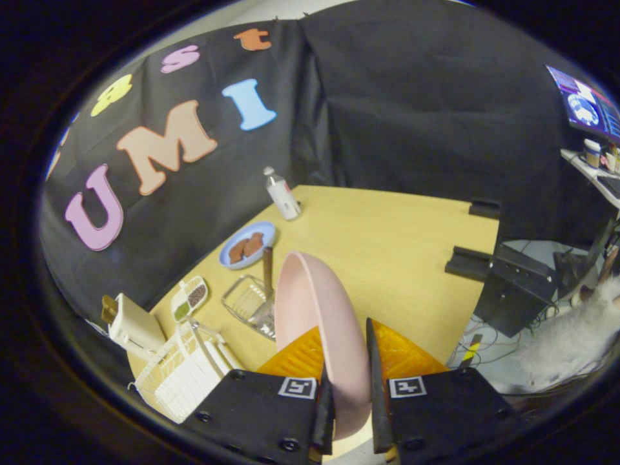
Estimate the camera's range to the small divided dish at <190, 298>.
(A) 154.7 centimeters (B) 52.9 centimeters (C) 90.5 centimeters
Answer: B
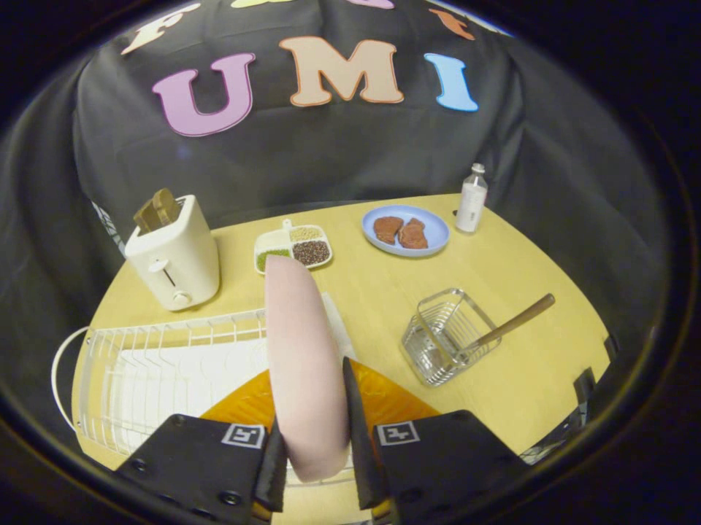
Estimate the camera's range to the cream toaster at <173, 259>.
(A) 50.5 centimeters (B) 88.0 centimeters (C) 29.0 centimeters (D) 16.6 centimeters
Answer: C
